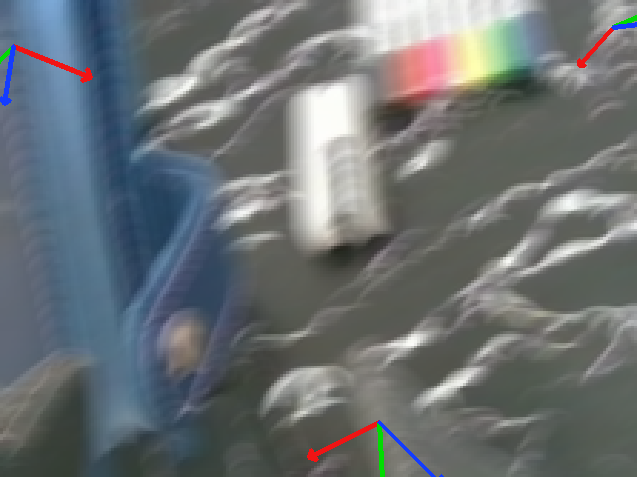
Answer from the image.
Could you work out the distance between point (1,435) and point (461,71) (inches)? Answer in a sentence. I'd say 20.1 inches.
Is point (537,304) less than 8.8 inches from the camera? No
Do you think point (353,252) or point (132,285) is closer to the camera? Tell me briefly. Point (132,285), by the look of it.
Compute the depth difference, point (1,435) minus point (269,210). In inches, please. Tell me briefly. Looks like -19.5 inches.
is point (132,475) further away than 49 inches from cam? No
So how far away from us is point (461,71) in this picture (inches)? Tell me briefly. Depth: 23.2 inches.
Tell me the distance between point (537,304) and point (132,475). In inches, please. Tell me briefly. Around 8.9 inches.
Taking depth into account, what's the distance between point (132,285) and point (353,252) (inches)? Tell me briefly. Straight line: 15.1 inches.
